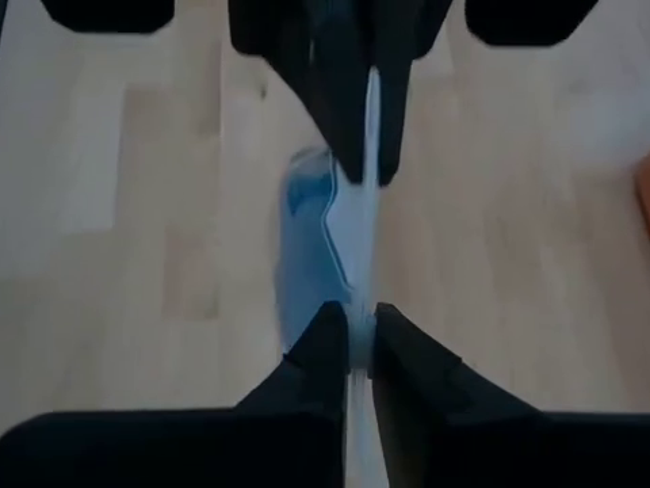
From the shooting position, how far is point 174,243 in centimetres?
34.0

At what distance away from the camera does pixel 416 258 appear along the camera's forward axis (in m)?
0.35

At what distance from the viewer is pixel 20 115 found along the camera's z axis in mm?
365

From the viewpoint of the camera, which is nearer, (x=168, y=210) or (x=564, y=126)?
(x=168, y=210)

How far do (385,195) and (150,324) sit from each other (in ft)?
0.68

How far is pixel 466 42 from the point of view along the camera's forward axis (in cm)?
40.6

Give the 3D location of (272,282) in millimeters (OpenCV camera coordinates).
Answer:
(-40, 29, 334)

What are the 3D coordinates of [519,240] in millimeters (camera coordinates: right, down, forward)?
(156, -3, 353)

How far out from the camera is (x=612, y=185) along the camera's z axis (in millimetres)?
371

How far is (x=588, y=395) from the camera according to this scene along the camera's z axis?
32.1 cm

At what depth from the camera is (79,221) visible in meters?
0.34

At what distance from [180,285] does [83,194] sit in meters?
0.11

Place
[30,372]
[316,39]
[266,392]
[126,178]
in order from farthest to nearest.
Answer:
1. [126,178]
2. [30,372]
3. [316,39]
4. [266,392]

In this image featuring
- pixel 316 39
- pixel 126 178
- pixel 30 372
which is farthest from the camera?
pixel 126 178

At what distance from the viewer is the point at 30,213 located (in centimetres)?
34.2

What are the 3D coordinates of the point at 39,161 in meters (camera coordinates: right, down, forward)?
(-0.235, -0.068, 0.354)

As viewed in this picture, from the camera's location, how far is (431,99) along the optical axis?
38.7cm

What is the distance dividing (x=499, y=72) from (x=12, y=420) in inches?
18.82

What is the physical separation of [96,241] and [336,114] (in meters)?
0.29

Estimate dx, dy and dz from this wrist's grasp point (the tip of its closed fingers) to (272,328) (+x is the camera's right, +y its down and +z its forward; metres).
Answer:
(-0.047, 0.044, 0.216)

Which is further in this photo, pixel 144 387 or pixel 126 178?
pixel 126 178

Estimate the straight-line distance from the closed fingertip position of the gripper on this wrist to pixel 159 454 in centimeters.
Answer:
7.7

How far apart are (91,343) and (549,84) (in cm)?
43.9

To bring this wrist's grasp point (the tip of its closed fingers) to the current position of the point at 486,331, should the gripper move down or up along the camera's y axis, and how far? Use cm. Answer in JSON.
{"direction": "down", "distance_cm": 4.7}

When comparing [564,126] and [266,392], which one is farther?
[564,126]

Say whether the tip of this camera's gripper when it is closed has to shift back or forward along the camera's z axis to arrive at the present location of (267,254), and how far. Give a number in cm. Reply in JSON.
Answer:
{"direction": "forward", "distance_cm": 23.1}

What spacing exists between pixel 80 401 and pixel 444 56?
411mm
